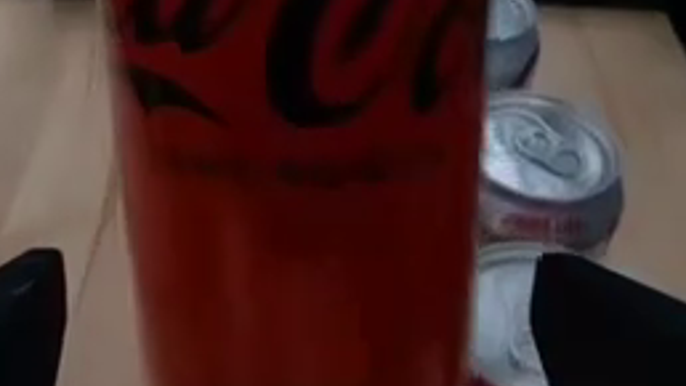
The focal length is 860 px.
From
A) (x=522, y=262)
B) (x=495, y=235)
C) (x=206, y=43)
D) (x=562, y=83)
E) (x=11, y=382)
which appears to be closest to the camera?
(x=11, y=382)

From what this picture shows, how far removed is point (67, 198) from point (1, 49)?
0.142m

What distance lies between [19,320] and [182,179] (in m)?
0.053

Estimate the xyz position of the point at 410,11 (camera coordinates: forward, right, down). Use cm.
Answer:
(12.6, 0.9, -2.6)

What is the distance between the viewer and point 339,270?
0.141 metres

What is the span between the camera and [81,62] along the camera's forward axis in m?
0.505

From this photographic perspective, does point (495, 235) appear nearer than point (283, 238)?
No

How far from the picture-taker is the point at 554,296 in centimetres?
10.7

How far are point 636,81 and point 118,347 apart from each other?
34.3cm

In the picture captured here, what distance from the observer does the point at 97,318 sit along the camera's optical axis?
1.235 ft

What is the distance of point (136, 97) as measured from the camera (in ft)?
0.435

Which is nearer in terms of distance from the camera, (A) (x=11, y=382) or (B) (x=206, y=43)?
(A) (x=11, y=382)

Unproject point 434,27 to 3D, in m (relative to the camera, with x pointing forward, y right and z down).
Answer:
(0.129, 0.013, -0.025)

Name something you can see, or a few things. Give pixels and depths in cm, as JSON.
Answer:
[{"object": "red can", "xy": [288, 59], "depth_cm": 12.4}]

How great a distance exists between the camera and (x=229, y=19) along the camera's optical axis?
12.1 cm

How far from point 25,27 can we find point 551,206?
38.1 cm

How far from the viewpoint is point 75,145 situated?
0.454 metres

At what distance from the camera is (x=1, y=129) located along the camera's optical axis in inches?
18.00
